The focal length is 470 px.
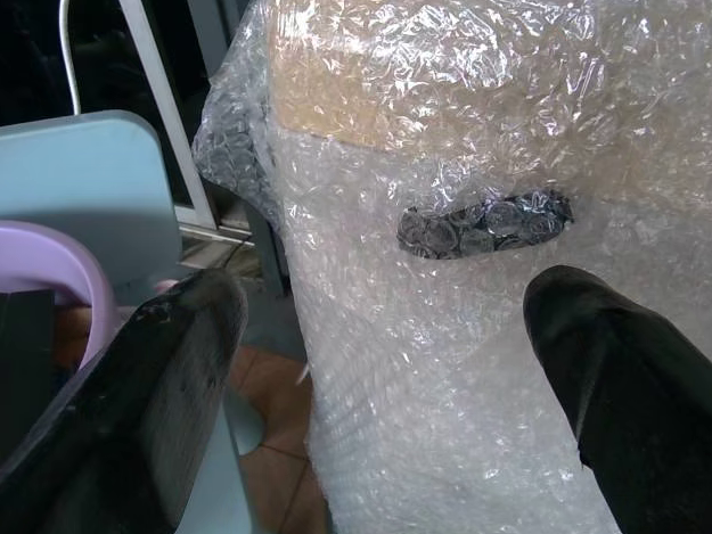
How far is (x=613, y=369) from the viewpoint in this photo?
0.070 m

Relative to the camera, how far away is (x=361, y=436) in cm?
21.5

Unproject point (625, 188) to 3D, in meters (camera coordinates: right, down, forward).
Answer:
(0.062, -0.018, 0.105)

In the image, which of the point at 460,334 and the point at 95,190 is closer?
the point at 460,334

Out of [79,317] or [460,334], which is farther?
[79,317]

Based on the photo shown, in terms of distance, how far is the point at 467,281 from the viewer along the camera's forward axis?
5.29 inches

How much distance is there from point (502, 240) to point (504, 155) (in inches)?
0.86

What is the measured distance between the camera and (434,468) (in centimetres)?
19.4

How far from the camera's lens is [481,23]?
3.91 inches

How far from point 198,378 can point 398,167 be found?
7.6 centimetres

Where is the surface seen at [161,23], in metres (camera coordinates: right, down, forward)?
(-0.372, -0.466, 0.881)

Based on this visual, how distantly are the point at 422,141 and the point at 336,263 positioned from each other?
5.6 centimetres

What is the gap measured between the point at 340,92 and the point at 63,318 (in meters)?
0.405

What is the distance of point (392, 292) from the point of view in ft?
0.496

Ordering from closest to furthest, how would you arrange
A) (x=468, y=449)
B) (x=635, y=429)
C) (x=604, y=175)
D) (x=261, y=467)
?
(x=635, y=429) < (x=604, y=175) < (x=468, y=449) < (x=261, y=467)

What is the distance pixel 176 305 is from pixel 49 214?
0.462 m

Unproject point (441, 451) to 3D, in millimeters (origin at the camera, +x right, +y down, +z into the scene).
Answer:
(35, 75, 186)

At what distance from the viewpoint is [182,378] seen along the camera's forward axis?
0.070 meters

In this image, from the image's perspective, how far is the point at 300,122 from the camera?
13.3 centimetres

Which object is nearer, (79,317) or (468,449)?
(468,449)

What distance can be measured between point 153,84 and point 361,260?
1.008m

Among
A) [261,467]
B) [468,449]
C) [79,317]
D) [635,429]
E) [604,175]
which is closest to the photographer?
[635,429]

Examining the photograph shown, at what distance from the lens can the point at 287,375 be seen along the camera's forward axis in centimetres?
98.3
